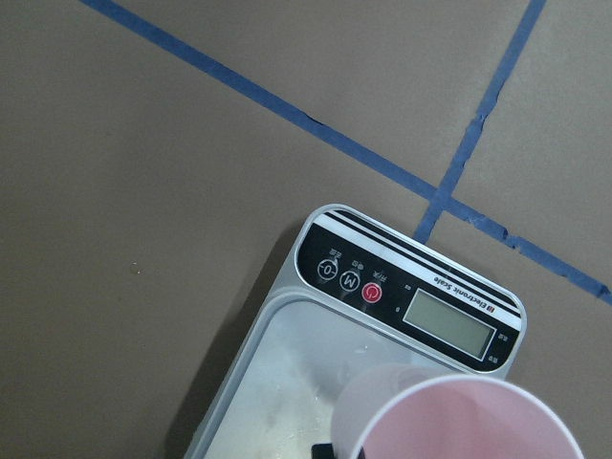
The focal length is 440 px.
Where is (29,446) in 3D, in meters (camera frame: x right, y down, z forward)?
(-0.159, 0.122, 0.253)

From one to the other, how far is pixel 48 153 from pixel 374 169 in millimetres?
197

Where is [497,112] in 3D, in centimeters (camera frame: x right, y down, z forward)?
(12.5, -7.9, 29.1)

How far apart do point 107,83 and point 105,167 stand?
2.02 inches

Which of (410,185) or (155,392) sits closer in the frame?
(155,392)

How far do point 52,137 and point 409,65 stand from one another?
0.225 m

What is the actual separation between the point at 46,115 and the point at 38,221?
0.208 ft

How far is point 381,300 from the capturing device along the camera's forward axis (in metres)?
0.257

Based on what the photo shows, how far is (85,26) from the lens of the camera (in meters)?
0.268

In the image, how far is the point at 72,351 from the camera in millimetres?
258

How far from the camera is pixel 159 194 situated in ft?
0.878

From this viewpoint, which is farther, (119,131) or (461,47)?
(461,47)

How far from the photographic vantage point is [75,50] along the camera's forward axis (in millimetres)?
267

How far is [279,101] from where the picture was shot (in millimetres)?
278

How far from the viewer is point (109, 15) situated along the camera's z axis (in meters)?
0.270

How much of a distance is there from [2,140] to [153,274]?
0.118 metres

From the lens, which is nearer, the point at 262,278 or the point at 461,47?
the point at 262,278

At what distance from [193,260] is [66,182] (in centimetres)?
8.8

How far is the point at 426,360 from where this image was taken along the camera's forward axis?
0.245m

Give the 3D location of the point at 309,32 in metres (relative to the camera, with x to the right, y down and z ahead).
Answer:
(0.002, -0.127, 0.282)

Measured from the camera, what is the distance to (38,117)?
0.862ft
